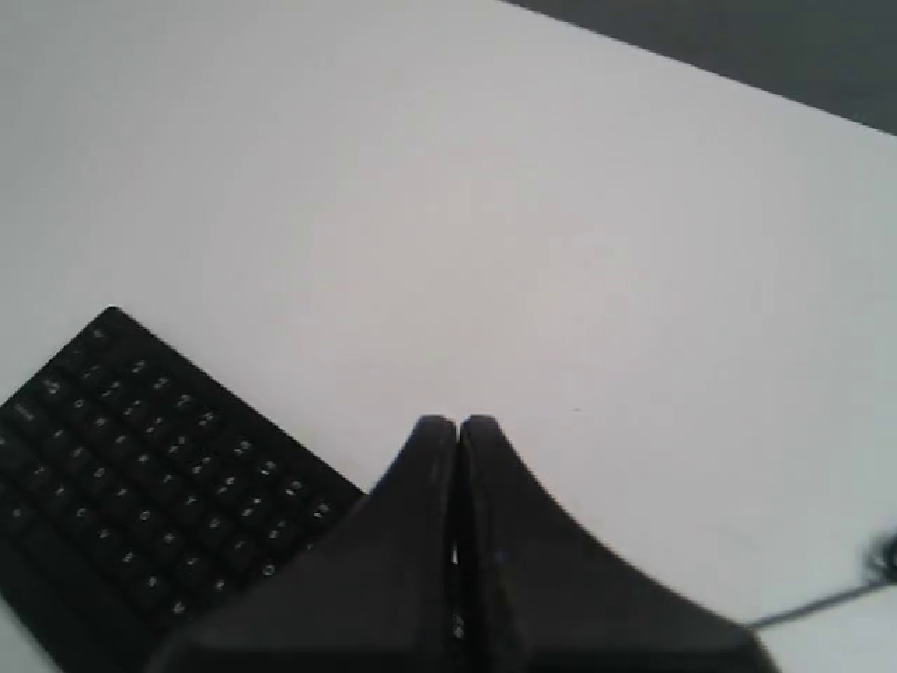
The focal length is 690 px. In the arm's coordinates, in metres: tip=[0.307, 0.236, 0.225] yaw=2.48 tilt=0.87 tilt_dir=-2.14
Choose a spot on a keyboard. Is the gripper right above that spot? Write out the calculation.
Keyboard: pixel (154, 498)
Where the gripper would land: (490, 626)
Error right in the image ≈ -0.173 m
Error up in the image ≈ 0.061 m
Image right, in the arm's axes = (cos(yaw), sin(yaw)) = (cos(2.48), sin(2.48)) = (-0.789, 0.614)
Image up, in the arm's axes = (-sin(yaw), cos(yaw)) = (-0.614, -0.789)
Move = error right · image right + error up · image up = -0.173 · (-0.789, 0.614) + 0.061 · (-0.614, -0.789) = (0.099, -0.154) m
Target = tip + move = (0.307, 0.236) + (0.099, -0.154) = (0.406, 0.082) m
Distance to move = √(0.099² + (-0.154)²) = 0.183 m
Lined up (within 0.02 m)? 0.183 ≥ 0.02, so no
